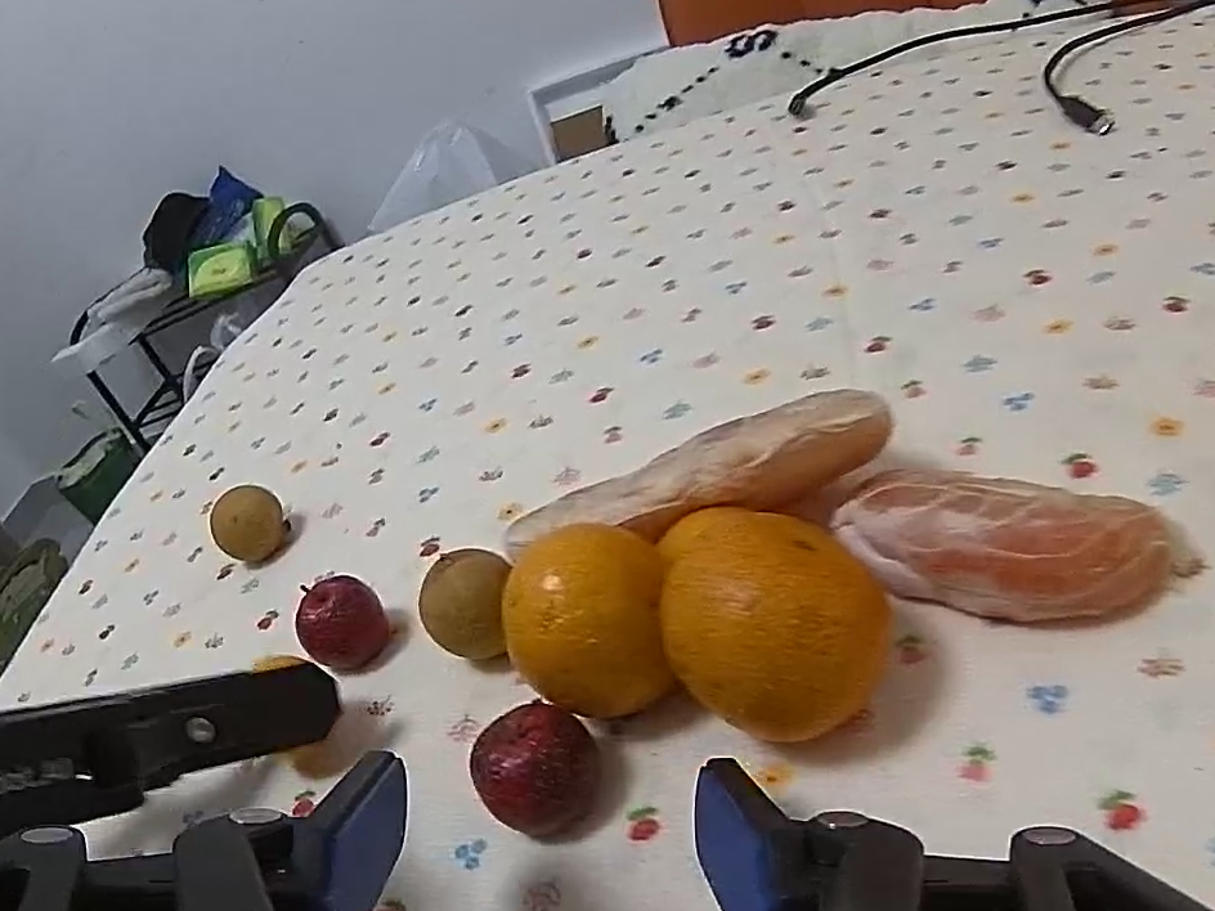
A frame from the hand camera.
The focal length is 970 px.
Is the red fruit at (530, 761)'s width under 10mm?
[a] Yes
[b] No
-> b
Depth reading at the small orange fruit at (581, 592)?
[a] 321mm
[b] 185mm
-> b
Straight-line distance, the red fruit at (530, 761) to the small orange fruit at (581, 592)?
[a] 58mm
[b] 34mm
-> b
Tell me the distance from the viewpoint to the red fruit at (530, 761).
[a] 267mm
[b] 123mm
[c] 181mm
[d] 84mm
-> c
